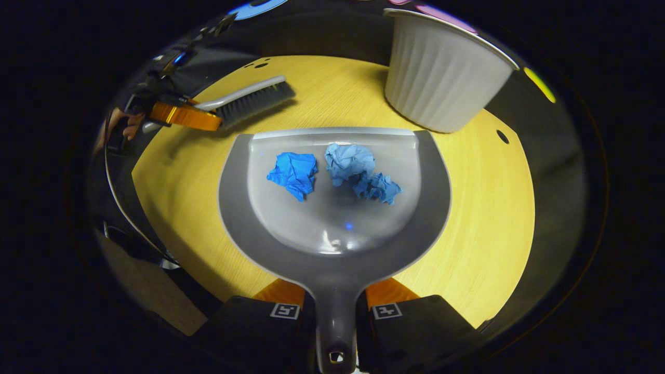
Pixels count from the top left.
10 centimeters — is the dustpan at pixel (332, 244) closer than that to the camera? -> no
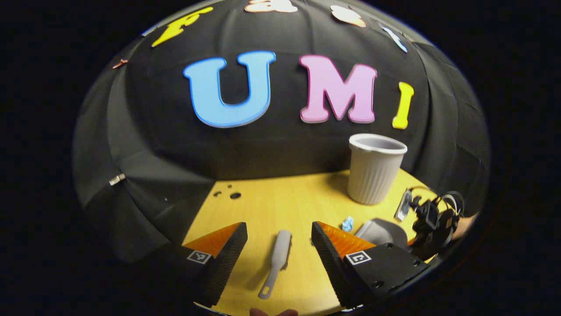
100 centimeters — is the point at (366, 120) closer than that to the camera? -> yes
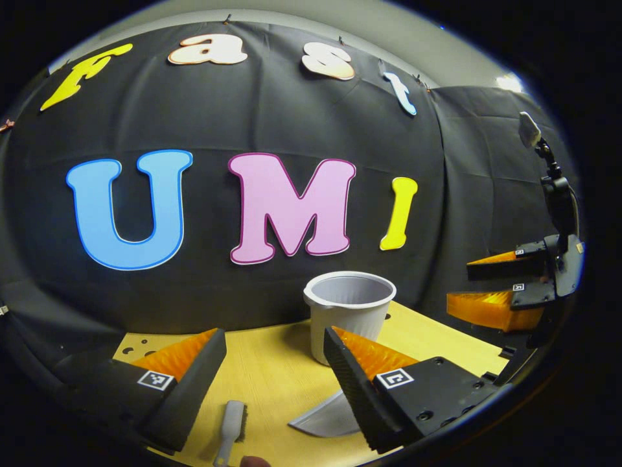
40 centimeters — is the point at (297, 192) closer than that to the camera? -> no
